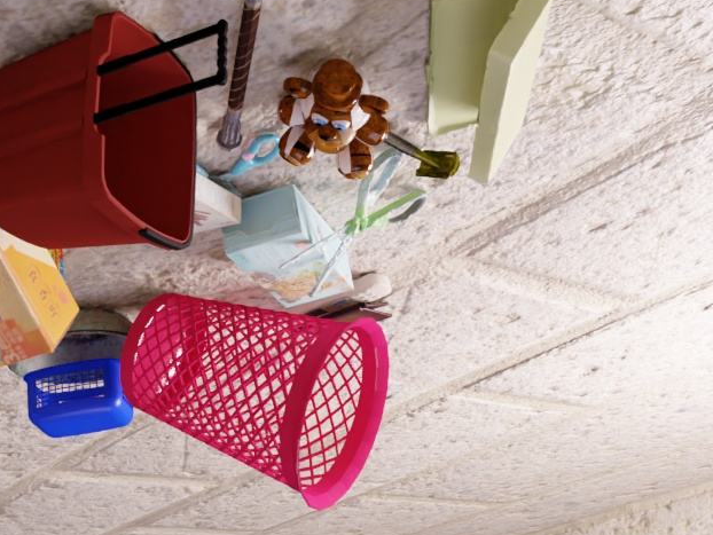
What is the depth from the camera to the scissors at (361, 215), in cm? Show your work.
Edge pixels: (282, 271), (401, 153)
True size parallel to the image plane ≈ 15.0 cm
Size in pixels = sqrt((401 - 282)^2 + (271 - 153)^2) = 168 px
Focal length ≈ 1050 px
Distance from the camera = focal length * true size / size in pixels = 1050 * 15.0 / 168 = 93.8 cm
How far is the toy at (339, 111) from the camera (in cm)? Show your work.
Edge pixels: (344, 59), (344, 177)
True size parallel to the image plane ≈ 8.8 cm
Size in pixels = 177 - 59 = 118 px
Distance from the camera = focal length * true size / size in pixels = 1050 * 8.8 / 118 = 78.3 cm
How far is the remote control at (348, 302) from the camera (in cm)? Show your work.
Edge pixels: (288, 309), (392, 311)
True size parallel to the image plane ≈ 11.6 cm
Size in pixels = sqrt((392 - 288)^2 + (311 - 309)^2) = 104 px
Distance from the camera = focal length * true size / size in pixels = 1050 * 11.6 / 104 = 117.1 cm
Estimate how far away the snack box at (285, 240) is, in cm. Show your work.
Edge pixels: (244, 198), (328, 296)
True size parallel to the image plane ≈ 12.2 cm
Size in pixels = sqrt((328 - 244)^2 + (296 - 198)^2) = 129 px
Distance from the camera = focal length * true size / size in pixels = 1050 * 12.2 / 129 = 99.3 cm
